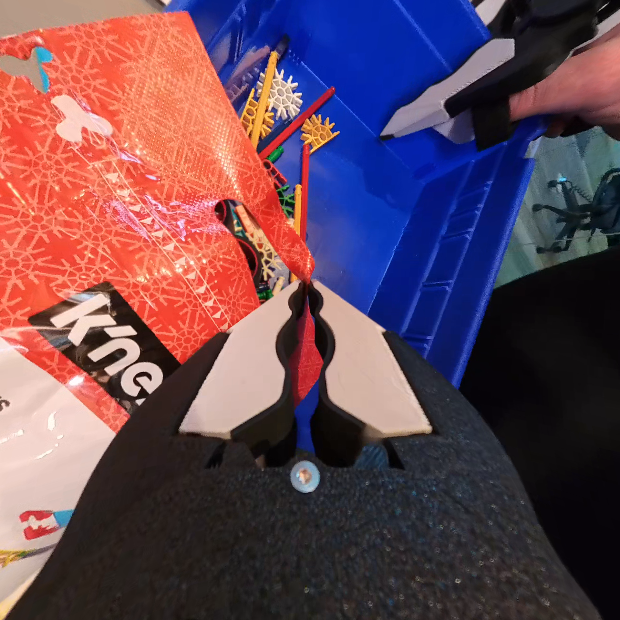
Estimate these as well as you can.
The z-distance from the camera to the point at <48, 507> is 8 cm.
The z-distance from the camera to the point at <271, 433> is 7 cm.
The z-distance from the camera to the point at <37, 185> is 8 cm.
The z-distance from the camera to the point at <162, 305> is 10 cm.
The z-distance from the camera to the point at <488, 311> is 27 cm.
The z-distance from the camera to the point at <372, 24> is 19 cm.
